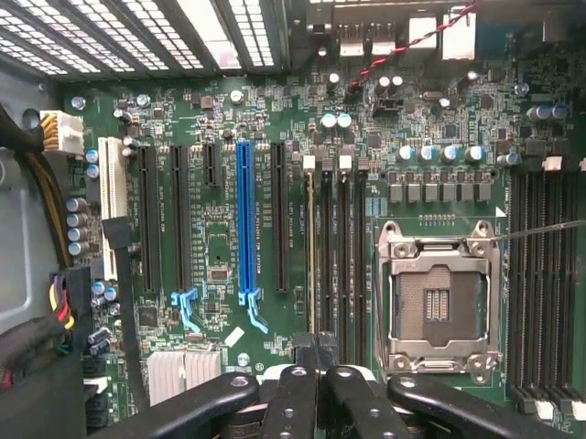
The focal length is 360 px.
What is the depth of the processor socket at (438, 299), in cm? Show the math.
Physical size ≈ 8.4 cm
Opposite edges: (438, 236), (440, 373)
Size in pixels = √((440 − 438)² + (373 − 236)²) = 137 px
Depth = focal length × physical size / size in pixels = 360 × 8.4 / 137 = 22.1 cm
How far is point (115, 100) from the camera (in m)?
0.224
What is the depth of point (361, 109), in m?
0.218
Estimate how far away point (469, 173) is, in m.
0.217
